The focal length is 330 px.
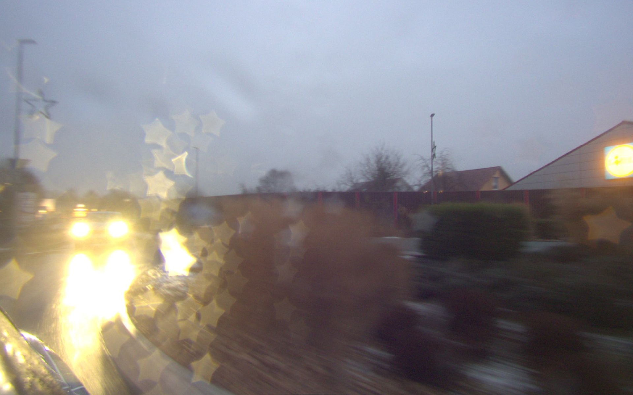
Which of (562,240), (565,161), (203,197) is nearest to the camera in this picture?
(562,240)

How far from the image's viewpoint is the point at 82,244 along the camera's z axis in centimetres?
1416

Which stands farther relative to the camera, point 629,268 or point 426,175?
point 426,175

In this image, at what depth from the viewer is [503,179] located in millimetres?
60277

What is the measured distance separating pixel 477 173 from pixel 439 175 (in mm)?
25720

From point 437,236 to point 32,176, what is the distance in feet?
147

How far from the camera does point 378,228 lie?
385 cm

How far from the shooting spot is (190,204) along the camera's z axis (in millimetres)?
40232

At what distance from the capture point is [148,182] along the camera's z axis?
57.1 metres

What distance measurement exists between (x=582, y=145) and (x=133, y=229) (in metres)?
37.0

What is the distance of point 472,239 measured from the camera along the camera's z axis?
5.39m

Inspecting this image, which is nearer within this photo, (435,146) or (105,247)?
(105,247)

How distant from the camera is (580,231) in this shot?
569cm

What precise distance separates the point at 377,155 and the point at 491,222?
48479 millimetres

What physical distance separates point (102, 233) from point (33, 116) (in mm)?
5472

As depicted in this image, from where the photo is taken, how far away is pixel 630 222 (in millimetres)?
5313

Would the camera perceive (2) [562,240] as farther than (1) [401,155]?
No

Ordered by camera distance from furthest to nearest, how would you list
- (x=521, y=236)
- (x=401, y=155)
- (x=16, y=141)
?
(x=401, y=155)
(x=16, y=141)
(x=521, y=236)

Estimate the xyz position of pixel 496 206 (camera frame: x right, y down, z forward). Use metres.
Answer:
(3.00, 0.17, 5.35)

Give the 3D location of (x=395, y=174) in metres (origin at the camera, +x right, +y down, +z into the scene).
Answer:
(13.92, -3.57, 54.86)

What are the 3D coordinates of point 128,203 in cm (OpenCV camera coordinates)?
(-1737, 65, 3115)

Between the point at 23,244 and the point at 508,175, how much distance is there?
219ft

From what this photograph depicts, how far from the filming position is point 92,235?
46.4 feet
